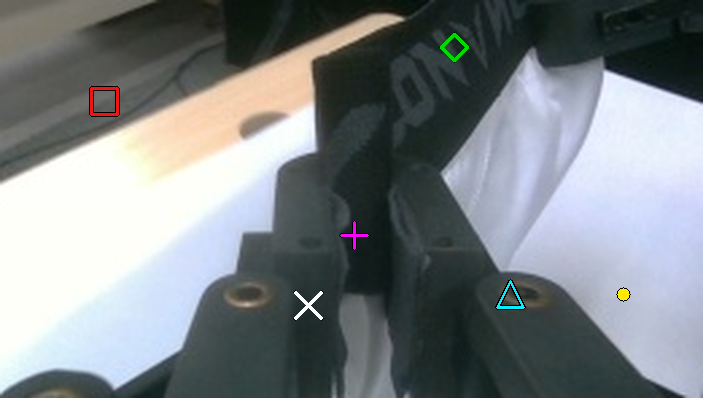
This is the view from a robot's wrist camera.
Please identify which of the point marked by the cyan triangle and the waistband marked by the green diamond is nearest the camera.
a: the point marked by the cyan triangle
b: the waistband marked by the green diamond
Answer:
a
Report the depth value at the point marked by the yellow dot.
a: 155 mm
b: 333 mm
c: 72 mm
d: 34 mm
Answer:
b
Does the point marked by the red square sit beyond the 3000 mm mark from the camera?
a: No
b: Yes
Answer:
a
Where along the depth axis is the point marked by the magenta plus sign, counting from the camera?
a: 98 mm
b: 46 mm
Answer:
a
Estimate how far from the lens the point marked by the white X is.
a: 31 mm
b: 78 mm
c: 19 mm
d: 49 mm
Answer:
b
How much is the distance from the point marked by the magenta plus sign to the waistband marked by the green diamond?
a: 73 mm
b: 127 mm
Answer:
a
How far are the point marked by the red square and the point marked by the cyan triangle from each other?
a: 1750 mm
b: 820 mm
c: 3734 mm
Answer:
a
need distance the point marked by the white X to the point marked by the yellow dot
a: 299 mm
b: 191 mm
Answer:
a
